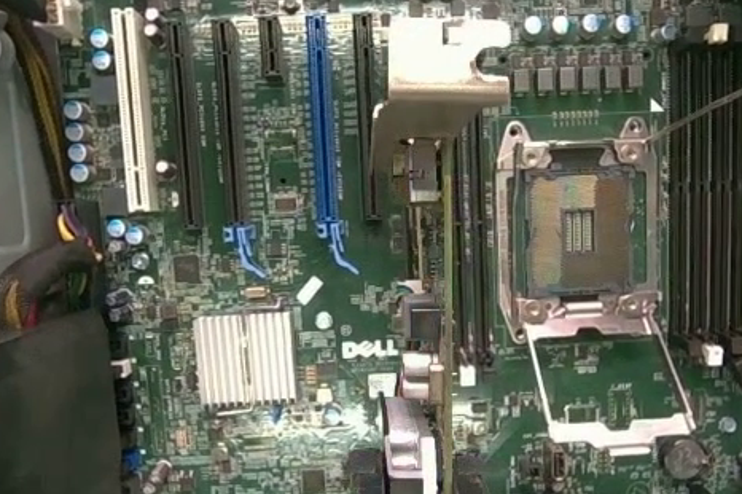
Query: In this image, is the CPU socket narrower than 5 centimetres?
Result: No.
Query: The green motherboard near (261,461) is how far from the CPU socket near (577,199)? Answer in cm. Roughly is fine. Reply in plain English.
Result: That's roughly 19 centimetres.
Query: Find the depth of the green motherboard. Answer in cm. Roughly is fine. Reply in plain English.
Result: It's 30 centimetres away.
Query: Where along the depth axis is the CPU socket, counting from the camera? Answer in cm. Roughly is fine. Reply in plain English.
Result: Roughly 29 centimetres.
